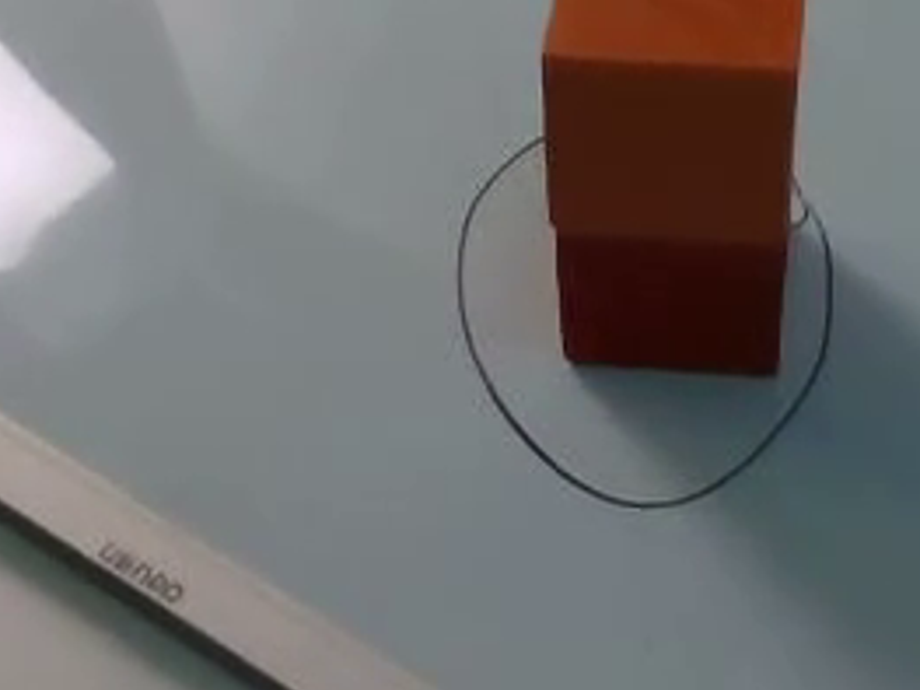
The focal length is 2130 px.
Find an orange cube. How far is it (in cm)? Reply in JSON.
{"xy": [680, 71], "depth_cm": 39.7}
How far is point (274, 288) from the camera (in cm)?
49.5
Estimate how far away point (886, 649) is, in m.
0.429
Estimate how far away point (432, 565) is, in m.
0.445
